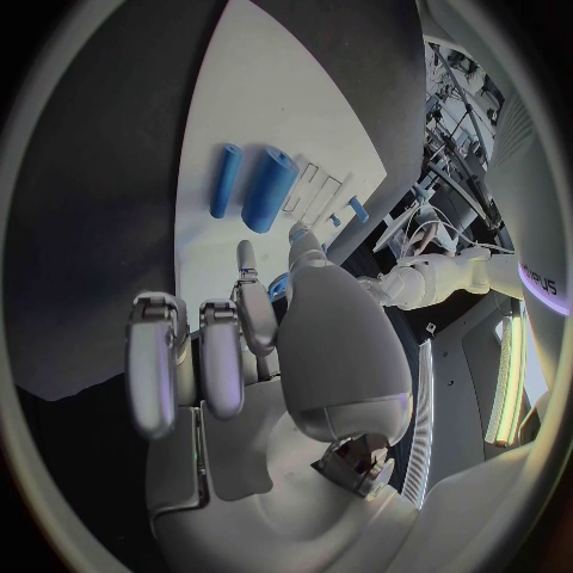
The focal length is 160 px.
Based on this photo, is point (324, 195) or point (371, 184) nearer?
point (324, 195)

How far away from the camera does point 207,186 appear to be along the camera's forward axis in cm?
11.2

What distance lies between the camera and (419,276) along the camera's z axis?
31.6cm

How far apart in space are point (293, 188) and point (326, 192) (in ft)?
0.186

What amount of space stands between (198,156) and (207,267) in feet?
0.391

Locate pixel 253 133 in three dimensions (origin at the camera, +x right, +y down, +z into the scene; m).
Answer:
(-0.022, -0.093, 0.100)

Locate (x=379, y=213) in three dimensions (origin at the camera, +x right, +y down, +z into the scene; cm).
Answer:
(34.9, -21.2, 49.6)

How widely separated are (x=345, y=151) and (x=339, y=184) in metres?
0.037

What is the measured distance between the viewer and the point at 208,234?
152mm

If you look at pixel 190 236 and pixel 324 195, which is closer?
pixel 190 236

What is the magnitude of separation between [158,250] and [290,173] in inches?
5.26

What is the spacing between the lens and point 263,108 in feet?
0.287

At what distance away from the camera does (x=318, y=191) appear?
0.592 feet

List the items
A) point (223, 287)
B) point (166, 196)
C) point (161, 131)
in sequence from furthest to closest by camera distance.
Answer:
point (223, 287) → point (166, 196) → point (161, 131)

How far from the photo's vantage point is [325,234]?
1.088 ft

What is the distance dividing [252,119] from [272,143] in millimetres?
28

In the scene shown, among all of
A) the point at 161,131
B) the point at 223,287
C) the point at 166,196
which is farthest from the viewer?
the point at 223,287

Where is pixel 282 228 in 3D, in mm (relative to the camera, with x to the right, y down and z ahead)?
(0, -67, 229)

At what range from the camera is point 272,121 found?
9.9 centimetres

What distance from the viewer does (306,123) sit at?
11.5 cm

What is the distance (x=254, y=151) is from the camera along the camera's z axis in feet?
0.370

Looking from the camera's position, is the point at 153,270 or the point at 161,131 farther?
the point at 153,270

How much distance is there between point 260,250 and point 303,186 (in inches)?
4.04
